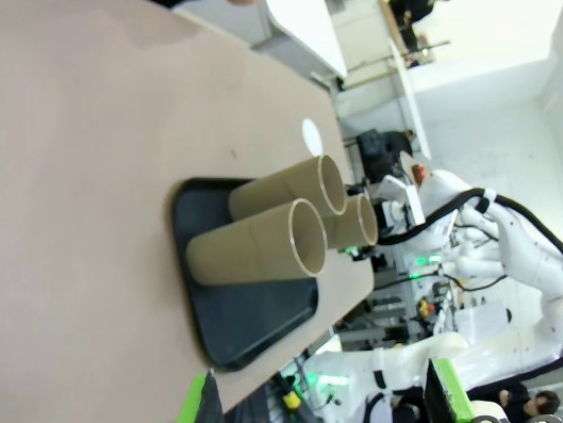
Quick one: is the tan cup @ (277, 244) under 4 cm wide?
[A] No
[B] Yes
A
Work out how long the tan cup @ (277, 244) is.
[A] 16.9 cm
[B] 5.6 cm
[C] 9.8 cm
A
